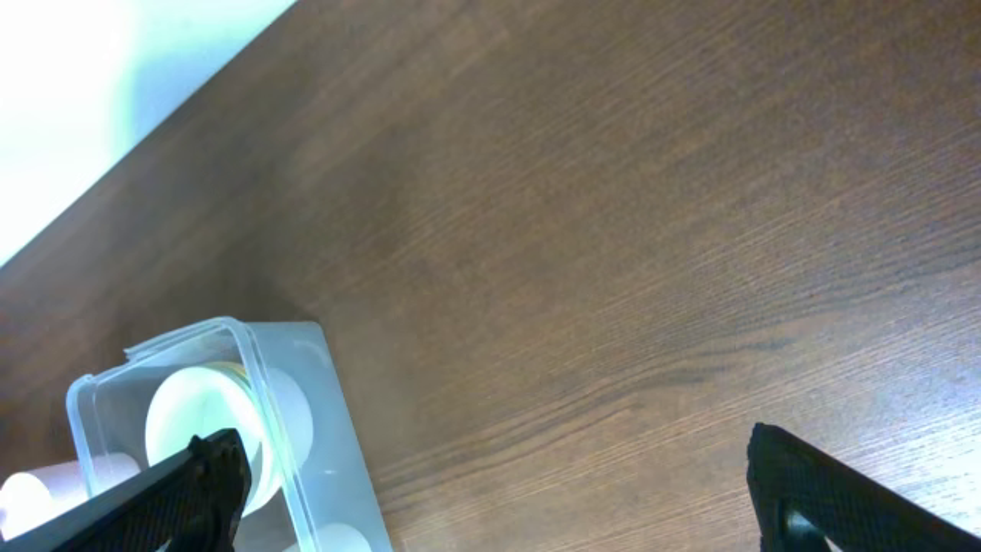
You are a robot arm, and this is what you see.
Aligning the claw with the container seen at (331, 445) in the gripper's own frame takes 11.8cm left and 20.3cm down.
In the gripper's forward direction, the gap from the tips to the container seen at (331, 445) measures 21.5cm.
